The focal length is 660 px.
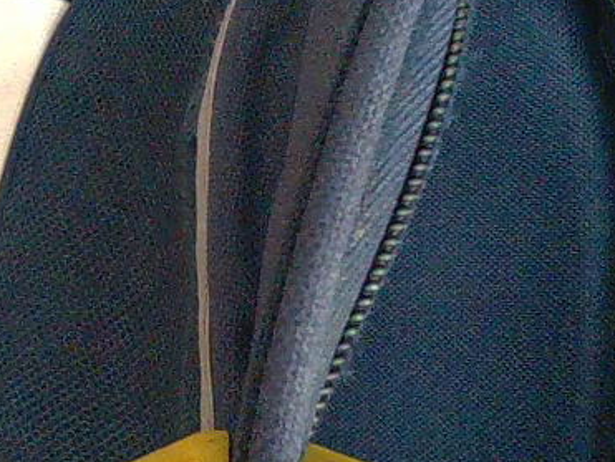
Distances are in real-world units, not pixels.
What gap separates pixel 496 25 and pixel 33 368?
5.22 inches

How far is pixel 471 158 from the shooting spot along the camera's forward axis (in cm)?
15.4

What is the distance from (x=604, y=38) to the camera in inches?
6.15

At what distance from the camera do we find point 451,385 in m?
0.144

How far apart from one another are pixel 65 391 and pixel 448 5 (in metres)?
0.106

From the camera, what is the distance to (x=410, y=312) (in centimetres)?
14.6

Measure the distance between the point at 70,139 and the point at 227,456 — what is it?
10.4cm

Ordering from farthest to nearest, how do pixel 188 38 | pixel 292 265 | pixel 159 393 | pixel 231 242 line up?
pixel 188 38 > pixel 159 393 > pixel 231 242 > pixel 292 265

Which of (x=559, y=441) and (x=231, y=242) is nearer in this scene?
(x=231, y=242)

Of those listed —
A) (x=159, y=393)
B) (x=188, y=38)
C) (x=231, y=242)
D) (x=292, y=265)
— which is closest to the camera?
(x=292, y=265)

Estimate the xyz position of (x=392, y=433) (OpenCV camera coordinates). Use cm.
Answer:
(1.7, 4.2, 13.9)

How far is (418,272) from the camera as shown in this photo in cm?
14.8

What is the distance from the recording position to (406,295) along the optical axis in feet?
0.482

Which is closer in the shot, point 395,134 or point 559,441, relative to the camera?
point 395,134

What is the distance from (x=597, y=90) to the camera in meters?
0.155

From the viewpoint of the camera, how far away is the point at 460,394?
143 mm

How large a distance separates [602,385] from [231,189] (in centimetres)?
8.8

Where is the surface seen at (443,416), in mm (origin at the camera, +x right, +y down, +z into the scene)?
(28, 39, 142)

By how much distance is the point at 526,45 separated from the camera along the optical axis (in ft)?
0.522

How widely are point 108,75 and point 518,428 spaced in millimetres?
125

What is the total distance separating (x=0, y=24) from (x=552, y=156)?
166 millimetres

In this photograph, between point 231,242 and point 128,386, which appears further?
point 128,386

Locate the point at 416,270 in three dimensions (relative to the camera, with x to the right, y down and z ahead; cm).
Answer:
(2.4, 0.9, 14.8)
